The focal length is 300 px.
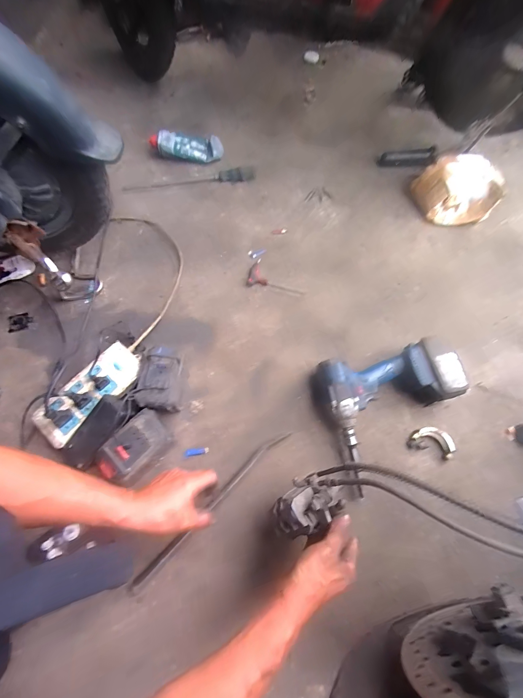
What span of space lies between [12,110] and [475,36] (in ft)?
2.794

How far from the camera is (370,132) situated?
0.880m

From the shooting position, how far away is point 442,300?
66.8 cm

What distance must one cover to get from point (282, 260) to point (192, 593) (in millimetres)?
650

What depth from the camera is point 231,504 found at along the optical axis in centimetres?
51.4

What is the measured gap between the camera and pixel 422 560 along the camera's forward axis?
47.9 centimetres

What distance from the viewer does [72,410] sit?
0.531m

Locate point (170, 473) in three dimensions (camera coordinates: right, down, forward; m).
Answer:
(-0.136, 0.186, 0.449)

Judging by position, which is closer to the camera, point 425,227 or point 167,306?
point 167,306

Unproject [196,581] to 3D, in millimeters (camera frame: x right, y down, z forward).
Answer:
(-102, 362, 467)

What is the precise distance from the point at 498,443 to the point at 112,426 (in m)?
0.692

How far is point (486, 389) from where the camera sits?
59.3 cm

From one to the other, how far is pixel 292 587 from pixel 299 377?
1.086ft

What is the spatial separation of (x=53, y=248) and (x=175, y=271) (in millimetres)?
266

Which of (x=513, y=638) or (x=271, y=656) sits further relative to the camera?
(x=271, y=656)

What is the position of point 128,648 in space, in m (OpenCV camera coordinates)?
(-0.191, 0.430, 0.430)

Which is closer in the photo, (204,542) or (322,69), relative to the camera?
(204,542)

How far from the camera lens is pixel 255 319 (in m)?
0.650

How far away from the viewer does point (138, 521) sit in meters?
0.384

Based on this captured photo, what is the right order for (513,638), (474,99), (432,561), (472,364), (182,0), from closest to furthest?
(513,638), (432,561), (472,364), (474,99), (182,0)

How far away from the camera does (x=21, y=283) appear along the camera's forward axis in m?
0.674

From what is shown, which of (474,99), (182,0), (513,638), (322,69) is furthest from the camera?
(322,69)

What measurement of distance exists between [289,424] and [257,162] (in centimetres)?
72.4
